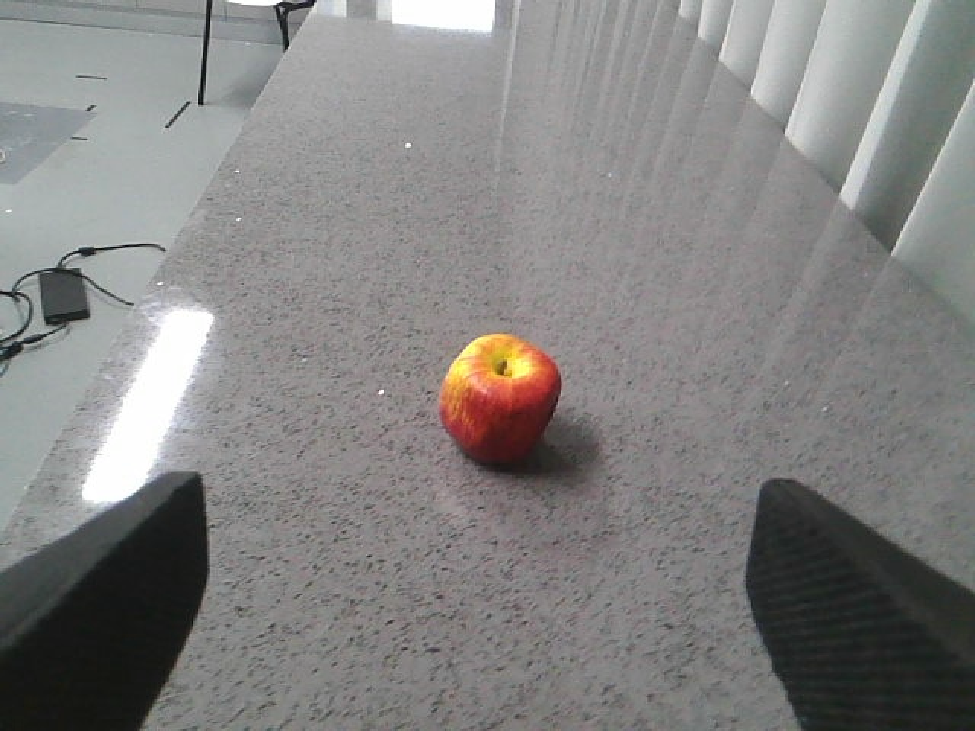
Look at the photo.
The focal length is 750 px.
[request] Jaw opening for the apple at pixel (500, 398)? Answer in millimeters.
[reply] 66 millimeters.
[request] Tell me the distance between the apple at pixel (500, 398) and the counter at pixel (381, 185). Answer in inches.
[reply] 15.8 inches.
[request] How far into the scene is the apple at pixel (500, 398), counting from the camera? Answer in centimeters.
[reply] 41.8 centimeters.
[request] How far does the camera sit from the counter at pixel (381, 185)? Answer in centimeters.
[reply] 75.2 centimeters.
